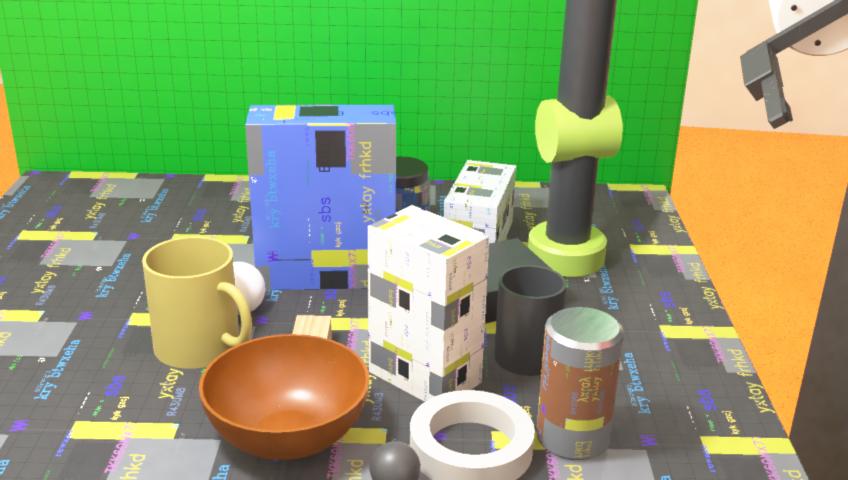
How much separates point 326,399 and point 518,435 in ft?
0.607

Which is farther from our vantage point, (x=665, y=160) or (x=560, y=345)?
(x=665, y=160)

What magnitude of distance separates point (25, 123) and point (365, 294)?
599mm

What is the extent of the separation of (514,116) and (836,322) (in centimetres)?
56.2

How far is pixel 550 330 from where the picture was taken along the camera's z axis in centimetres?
84.5

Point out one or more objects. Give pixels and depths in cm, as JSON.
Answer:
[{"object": "can", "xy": [578, 382], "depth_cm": 83.9}]

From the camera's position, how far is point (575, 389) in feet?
2.764

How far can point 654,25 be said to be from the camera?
131.9 cm

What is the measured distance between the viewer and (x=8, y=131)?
10.642 ft

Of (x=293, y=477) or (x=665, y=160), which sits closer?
(x=293, y=477)

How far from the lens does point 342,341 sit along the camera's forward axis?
3.423 feet

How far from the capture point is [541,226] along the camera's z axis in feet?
3.985

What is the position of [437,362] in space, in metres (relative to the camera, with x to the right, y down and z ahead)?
(0.012, 0.113, 0.920)

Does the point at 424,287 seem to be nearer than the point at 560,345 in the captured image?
No

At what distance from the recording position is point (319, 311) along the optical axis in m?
1.096

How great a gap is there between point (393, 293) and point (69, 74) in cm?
68.5

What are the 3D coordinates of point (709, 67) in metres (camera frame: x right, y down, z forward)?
(0.943, -0.570, 3.304)

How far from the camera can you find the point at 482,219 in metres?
1.167
